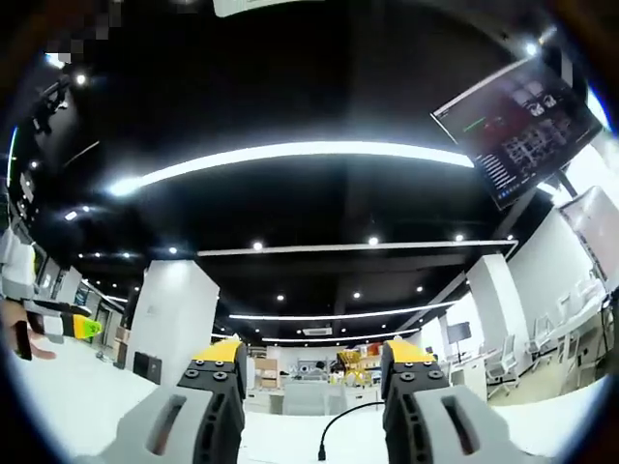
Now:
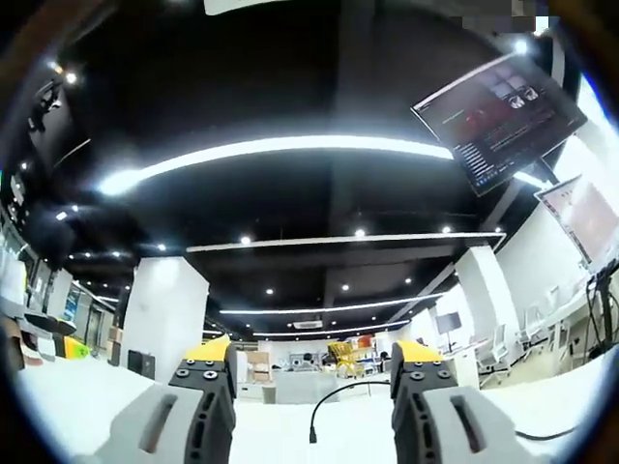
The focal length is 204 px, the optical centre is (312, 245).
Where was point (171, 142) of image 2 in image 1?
[183, 146]
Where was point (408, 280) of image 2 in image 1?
[420, 289]
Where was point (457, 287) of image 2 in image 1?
[469, 296]
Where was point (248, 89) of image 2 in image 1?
[260, 93]
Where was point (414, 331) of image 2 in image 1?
[424, 339]
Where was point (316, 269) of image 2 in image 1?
[328, 276]
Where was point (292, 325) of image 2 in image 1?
[302, 331]
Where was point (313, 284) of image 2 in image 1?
[325, 291]
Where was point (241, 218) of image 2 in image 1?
[253, 224]
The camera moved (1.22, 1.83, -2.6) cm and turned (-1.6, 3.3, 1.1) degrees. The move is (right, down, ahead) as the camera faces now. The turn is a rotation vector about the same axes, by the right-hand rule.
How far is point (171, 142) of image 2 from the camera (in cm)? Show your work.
Match in image 1: (183, 146)
Lens distortion: too large to triangulate
Estimated depth ≈ 176.5 cm
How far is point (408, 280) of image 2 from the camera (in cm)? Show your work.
Match in image 1: (420, 289)
Lens distortion: too large to triangulate
Estimated depth ≈ 468.7 cm
